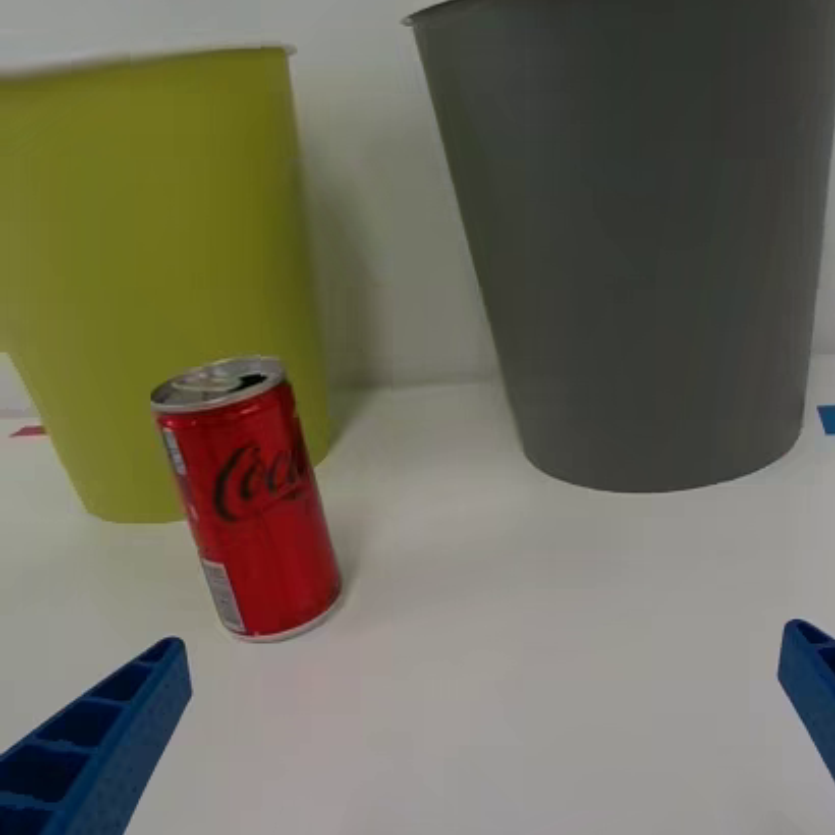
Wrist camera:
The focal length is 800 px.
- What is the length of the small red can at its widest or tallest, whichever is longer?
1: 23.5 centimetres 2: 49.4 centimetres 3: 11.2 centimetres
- 3
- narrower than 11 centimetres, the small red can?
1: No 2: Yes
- 2
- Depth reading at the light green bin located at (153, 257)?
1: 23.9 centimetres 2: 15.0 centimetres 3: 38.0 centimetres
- 3
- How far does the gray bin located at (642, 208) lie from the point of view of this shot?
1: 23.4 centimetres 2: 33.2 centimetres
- 2
